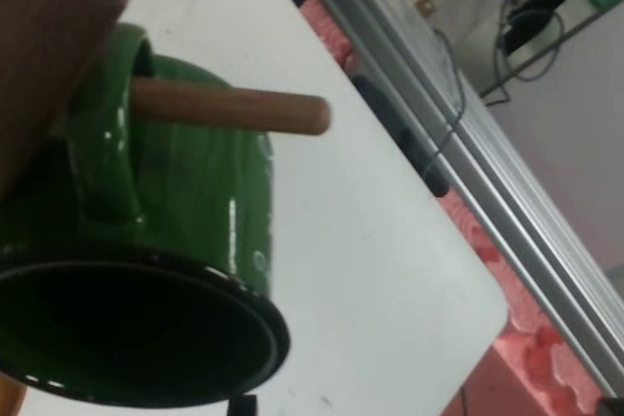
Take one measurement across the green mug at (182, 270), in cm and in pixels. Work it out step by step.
Real span ≈ 8.3 cm
Endpoints: (28, 173), (288, 337)
Apparent span = √((288 − 28)² + (337 − 173)²) = 307 px
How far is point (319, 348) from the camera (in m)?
0.543
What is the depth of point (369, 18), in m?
0.807
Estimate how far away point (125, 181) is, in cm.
17.9
